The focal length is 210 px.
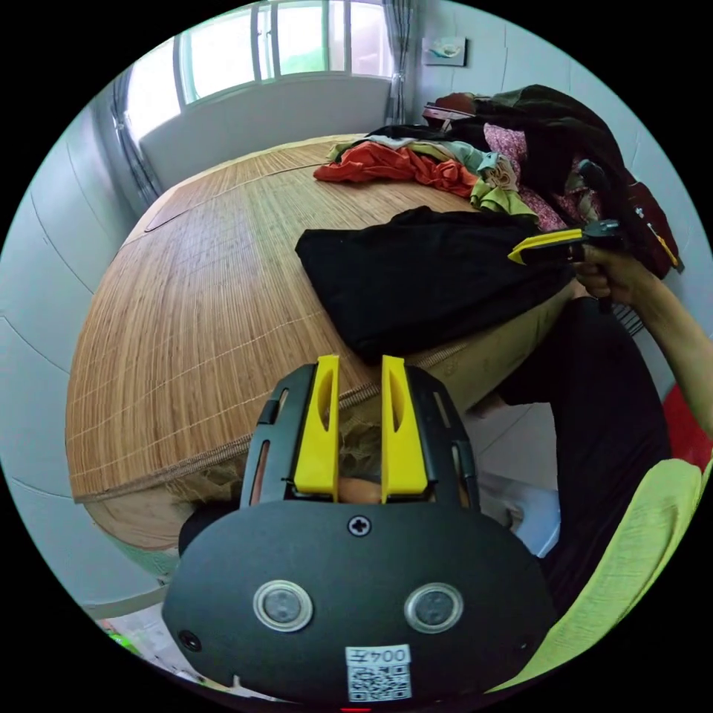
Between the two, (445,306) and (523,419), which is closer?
(445,306)

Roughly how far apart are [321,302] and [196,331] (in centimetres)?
18.1

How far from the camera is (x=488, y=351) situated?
24.7 centimetres

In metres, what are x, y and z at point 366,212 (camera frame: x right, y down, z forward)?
(0.016, -0.304, 0.363)

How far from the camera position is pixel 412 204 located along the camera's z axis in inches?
15.34

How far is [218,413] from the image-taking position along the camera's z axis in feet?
0.627

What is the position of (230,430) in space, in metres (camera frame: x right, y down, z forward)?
(-0.130, 0.068, 0.184)

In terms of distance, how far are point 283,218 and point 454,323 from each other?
0.392 metres

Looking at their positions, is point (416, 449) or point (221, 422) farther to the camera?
point (221, 422)

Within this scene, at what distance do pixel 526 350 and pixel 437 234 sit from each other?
0.834 feet

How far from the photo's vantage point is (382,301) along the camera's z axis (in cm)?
23.6

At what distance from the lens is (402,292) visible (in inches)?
9.53

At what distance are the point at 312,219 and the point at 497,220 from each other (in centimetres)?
39.7

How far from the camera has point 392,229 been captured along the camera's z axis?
11.34 inches

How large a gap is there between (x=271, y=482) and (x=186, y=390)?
0.743ft

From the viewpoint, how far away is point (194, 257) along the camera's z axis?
32.0 cm

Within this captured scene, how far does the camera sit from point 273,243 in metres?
0.319

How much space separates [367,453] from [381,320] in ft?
0.498

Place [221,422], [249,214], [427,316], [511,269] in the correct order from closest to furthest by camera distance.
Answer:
[221,422] < [427,316] < [511,269] < [249,214]

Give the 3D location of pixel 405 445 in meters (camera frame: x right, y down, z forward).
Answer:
(0.018, 0.030, 0.074)

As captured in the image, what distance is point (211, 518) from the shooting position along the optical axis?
171 mm

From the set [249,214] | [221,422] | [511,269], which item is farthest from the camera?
[249,214]

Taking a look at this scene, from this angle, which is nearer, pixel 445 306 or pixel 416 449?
pixel 416 449
